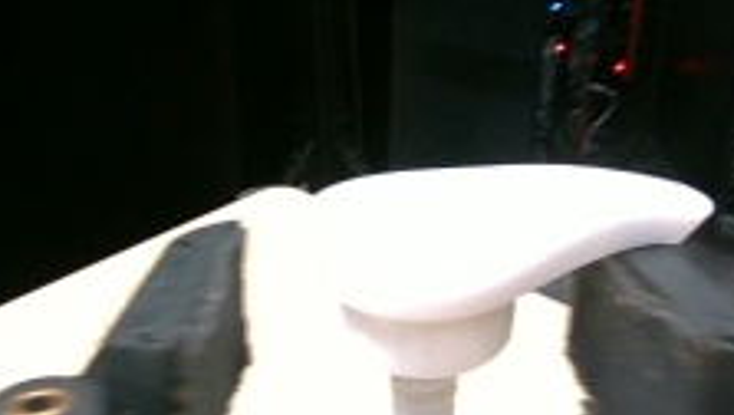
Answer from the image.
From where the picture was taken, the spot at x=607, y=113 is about 197 centimetres away.
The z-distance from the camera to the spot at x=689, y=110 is 167 centimetres.
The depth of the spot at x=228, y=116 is 155 centimetres.
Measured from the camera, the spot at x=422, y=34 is 155 centimetres away.
